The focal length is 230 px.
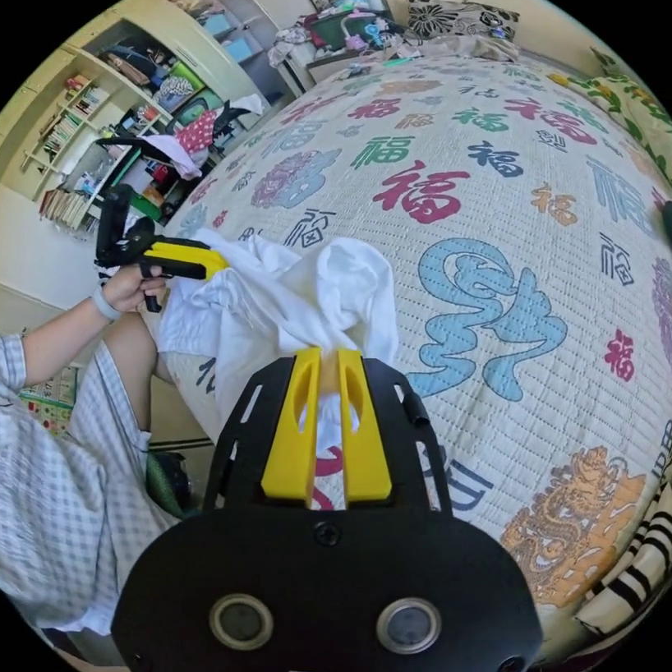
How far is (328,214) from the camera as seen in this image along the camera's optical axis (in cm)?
28.3

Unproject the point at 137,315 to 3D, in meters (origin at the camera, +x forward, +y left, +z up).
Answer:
(0.437, 0.480, 0.064)

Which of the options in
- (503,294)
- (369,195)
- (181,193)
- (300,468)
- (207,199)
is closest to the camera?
(300,468)

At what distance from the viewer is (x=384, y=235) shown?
236 mm

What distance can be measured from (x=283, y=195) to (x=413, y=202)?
0.722 ft

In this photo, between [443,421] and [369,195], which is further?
[369,195]

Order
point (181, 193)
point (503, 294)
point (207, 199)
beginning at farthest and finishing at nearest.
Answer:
point (181, 193) > point (207, 199) > point (503, 294)

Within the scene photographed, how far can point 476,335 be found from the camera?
172 millimetres

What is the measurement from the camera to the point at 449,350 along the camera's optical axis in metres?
0.176

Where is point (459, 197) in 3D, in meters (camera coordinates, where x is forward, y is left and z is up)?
(0.216, -0.139, 0.158)

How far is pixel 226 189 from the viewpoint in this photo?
0.470 metres

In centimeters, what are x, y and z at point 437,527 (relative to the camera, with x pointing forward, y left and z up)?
(4.0, -2.5, -4.5)

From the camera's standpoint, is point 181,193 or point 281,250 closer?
point 281,250

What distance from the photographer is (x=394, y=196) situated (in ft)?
0.817

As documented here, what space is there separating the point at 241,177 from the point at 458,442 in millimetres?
642

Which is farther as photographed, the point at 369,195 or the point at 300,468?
the point at 369,195

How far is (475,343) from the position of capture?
17.0 centimetres

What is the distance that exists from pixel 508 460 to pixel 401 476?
0.149 metres

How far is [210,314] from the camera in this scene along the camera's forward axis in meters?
0.317

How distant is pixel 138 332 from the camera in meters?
0.411

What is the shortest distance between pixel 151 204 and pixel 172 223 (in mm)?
1655

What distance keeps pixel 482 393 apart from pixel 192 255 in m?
0.343

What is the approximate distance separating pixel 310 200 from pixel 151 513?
50.6cm
